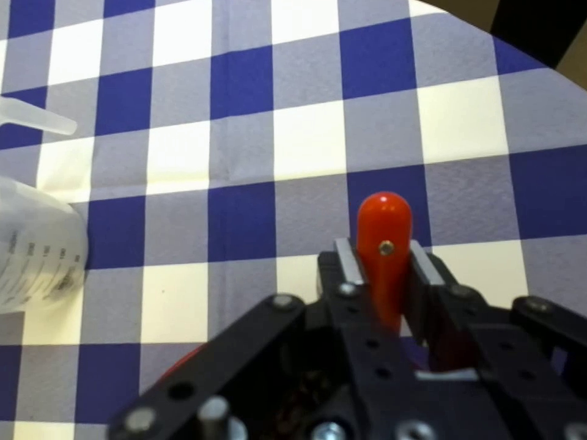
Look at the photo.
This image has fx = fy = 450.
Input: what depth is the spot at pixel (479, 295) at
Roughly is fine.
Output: 5 in
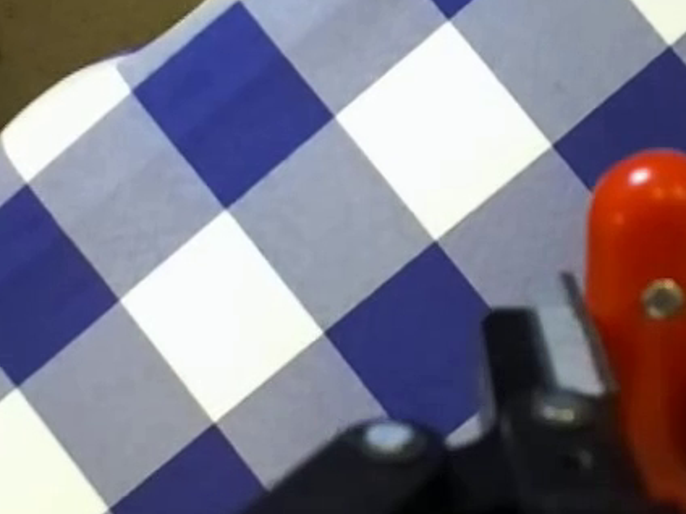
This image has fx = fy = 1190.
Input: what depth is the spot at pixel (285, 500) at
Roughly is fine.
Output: 4 in
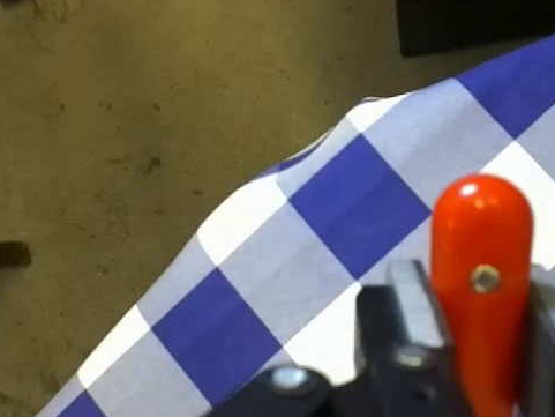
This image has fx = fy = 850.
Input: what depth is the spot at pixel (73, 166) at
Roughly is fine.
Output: 52 in
